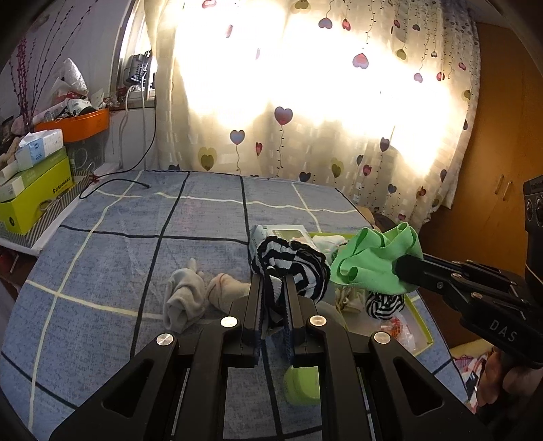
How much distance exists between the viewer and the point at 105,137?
1.756ft

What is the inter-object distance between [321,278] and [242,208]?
1.209 feet

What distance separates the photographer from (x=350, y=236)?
16.57 inches

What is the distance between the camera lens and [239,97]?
549 mm

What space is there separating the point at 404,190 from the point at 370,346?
101.7cm

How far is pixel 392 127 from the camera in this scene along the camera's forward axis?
71.5 centimetres

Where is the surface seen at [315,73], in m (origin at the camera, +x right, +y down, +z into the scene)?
(0.150, -0.506, 0.537)

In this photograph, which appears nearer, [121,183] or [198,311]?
[198,311]

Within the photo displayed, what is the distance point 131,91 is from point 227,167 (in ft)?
1.560

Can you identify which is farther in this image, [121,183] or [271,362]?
[121,183]

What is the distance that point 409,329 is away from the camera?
0.251 meters

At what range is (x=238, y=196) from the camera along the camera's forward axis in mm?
523

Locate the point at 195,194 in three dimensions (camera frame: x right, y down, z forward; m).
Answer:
(-0.183, -0.082, 0.489)

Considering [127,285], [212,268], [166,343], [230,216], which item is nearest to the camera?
[166,343]

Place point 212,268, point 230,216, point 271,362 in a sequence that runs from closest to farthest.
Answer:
point 271,362
point 212,268
point 230,216

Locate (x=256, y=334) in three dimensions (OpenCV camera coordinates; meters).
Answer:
(-0.005, 0.042, 0.074)

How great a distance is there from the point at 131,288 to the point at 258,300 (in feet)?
0.834

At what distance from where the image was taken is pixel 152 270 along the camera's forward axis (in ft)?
0.930

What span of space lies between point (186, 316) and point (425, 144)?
3.461 ft

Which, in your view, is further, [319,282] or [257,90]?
[257,90]

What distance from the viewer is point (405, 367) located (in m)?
0.048

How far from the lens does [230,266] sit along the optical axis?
1.079 feet

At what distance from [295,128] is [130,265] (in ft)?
2.050
